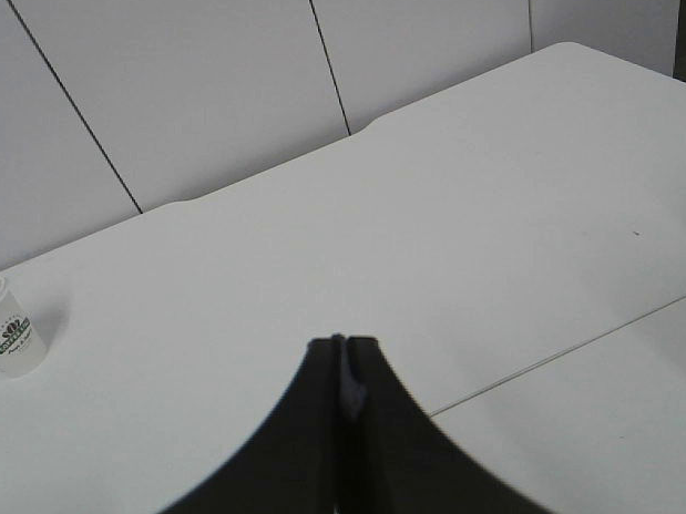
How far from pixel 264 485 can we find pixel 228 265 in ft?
2.40

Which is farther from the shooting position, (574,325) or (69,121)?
(69,121)

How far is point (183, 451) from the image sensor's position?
1.848 feet

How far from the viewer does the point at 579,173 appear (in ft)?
2.38

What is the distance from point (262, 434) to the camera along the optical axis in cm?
8.1

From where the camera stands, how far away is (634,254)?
595 mm

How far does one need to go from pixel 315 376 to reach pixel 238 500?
0.117 ft

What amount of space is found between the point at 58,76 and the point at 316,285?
0.51 metres

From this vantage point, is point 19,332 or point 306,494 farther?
point 19,332

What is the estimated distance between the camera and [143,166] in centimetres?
93.8

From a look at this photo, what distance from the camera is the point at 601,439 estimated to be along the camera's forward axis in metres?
0.46

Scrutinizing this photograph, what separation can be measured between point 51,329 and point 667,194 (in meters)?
0.82

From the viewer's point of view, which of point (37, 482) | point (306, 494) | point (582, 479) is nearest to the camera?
point (306, 494)

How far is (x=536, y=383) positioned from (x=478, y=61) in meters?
0.73

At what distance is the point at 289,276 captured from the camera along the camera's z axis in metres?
0.73

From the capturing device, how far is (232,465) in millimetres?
73

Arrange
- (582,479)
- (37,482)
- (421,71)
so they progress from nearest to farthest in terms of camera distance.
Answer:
(582,479), (37,482), (421,71)

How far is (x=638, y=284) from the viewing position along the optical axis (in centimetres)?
56.5

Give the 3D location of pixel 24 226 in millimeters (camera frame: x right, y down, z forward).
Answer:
(-538, -52, 930)

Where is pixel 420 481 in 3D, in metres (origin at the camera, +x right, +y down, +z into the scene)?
(0.009, 0.027, 0.068)

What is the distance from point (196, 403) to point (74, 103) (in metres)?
0.53

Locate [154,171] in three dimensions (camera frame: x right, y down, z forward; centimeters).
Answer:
(-32.8, -15.0, 95.0)

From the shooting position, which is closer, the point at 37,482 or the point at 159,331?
the point at 37,482
